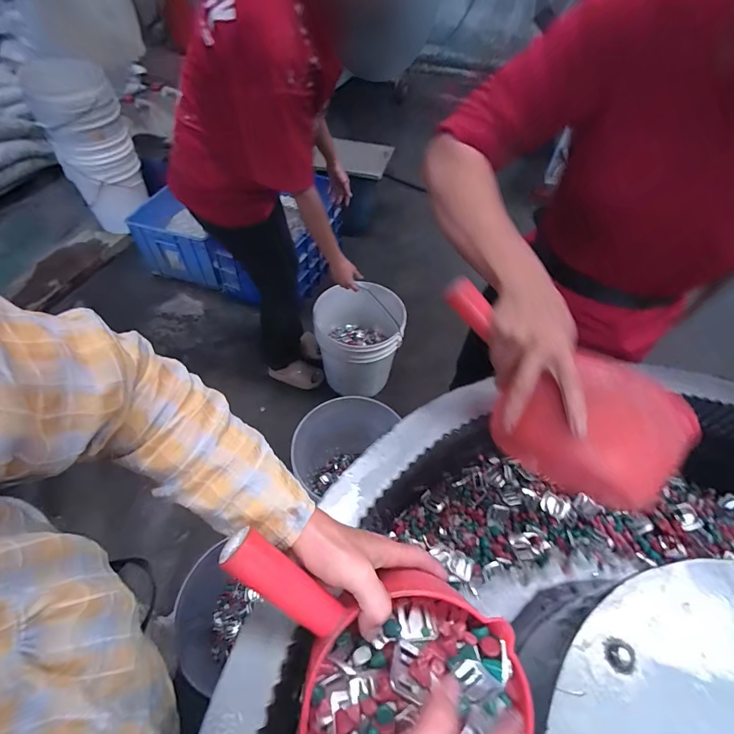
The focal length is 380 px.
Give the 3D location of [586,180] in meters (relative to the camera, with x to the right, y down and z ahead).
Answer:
(0.276, -0.234, 0.479)

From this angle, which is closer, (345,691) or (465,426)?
(345,691)

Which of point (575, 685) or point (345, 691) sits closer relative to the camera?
point (345, 691)

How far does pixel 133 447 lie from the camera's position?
27.9 centimetres

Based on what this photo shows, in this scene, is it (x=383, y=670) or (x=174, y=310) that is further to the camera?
(x=174, y=310)

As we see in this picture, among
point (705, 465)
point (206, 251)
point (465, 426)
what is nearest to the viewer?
point (465, 426)

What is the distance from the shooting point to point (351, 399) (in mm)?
1125

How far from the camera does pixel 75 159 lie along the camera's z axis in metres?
1.638

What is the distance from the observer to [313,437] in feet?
3.849

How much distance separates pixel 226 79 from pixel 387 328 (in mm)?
966

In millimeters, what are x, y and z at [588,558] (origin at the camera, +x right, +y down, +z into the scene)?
(339, 294, 586)

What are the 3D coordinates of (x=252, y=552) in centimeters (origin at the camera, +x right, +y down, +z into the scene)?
(-8.0, 13.0, 26.8)

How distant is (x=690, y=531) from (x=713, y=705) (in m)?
0.345

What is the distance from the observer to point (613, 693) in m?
0.323

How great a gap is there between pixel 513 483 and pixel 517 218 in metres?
0.474

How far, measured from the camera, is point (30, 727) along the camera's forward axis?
0.170m

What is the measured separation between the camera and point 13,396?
0.586ft

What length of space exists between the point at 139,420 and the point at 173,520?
1.136m

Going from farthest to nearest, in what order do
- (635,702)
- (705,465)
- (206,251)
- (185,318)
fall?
(185,318)
(206,251)
(705,465)
(635,702)

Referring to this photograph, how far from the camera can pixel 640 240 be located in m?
0.506

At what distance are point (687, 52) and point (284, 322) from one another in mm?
1511

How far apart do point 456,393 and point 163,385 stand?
1.185 ft

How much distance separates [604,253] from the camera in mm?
539
